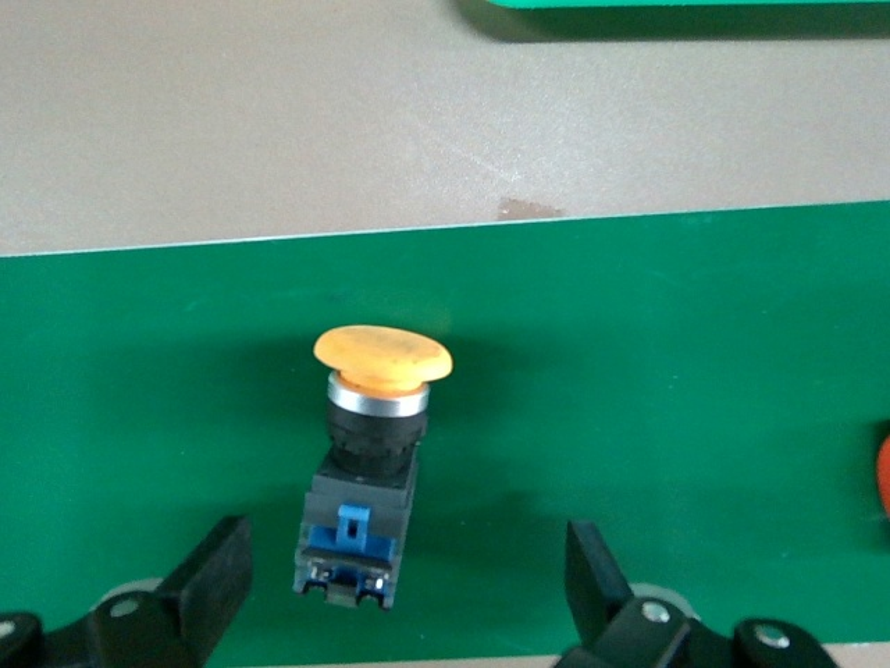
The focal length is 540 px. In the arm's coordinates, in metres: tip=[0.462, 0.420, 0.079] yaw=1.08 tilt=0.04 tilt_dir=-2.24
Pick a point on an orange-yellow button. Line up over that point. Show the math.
Orange-yellow button: pixel (365, 472)
Spot straight below the gripper: (413, 532)
Gap right in the picture ≈ -0.012 m
Gap up in the picture ≈ 0.025 m
Picture right, in the arm's axes = (cos(yaw), sin(yaw)) = (cos(1.08), sin(1.08)) = (0.471, 0.882)
Picture up, in the arm's axes = (-sin(yaw), cos(yaw)) = (-0.882, 0.471)
Move = gap right × picture right + gap up × picture up = -0.012 × (0.471, 0.882) + 0.025 × (-0.882, 0.471) = (-0.028, 0.001) m
Goal = tip + move = (0.462, 0.420) + (-0.028, 0.001) = (0.434, 0.421) m
Length of the move = √((-0.028)² + 0.001²) = 0.028 m
Lined up already (within 0.02 m)? 0.028 ≥ 0.02, so no
